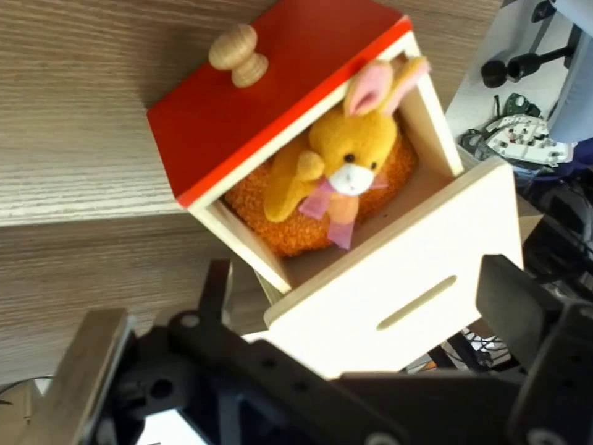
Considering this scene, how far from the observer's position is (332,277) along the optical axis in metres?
0.243

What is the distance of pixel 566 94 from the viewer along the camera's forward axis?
3.020ft

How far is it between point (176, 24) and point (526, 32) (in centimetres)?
120.0

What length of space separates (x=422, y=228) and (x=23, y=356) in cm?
30.9

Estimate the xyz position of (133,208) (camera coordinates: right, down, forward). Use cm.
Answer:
(-10.6, -0.9, 29.3)

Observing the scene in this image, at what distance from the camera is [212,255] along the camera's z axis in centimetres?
35.0

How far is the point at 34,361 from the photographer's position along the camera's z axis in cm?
34.8

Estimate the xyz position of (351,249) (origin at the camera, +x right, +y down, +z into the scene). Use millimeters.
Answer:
(30, 15, 250)

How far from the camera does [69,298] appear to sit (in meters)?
0.321

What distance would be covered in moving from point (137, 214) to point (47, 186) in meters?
0.057

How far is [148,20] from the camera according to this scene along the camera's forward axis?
22.3 centimetres

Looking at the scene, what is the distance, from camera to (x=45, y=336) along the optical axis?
1.101ft

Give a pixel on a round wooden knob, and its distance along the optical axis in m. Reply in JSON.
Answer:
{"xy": [233, 50], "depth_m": 0.206}

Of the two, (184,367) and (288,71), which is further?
(288,71)

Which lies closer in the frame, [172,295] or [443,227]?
[443,227]

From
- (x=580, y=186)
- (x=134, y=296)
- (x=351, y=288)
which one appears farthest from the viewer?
(x=580, y=186)

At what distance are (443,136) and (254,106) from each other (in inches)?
3.55

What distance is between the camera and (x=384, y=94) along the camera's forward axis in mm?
190
